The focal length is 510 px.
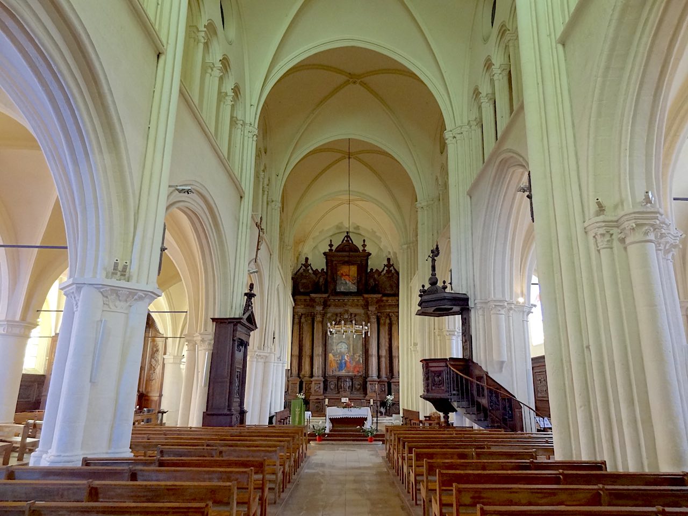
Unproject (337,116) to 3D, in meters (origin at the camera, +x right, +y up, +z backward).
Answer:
(-0.25, 5.69, -20.44)

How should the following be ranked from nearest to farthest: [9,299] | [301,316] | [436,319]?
[9,299] < [436,319] < [301,316]

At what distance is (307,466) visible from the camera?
9.30m

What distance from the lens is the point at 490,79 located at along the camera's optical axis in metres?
13.1

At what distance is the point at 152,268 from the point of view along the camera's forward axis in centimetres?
754

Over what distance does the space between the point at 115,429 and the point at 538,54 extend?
27.6 ft

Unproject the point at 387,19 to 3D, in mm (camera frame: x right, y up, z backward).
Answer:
(1309, 7230, -15336)

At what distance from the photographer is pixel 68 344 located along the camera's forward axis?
22.4 ft

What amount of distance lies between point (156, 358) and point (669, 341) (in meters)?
25.0

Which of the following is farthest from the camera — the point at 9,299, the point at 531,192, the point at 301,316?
the point at 301,316

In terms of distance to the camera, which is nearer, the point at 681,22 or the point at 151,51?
the point at 681,22

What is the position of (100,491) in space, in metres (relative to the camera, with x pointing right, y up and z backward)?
(-1.56, -1.49, -3.24)

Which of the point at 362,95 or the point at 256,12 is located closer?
the point at 256,12

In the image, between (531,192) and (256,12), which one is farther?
(256,12)

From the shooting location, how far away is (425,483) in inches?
183

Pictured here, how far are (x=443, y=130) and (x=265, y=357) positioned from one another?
35.8ft

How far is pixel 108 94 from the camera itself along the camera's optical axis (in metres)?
6.70

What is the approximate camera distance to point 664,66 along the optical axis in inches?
249

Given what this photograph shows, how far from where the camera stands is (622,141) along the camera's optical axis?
658cm

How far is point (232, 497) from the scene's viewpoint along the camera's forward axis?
10.7 feet

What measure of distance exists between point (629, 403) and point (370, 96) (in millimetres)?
15809

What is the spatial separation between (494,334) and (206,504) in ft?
34.6

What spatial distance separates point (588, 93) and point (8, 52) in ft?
24.6
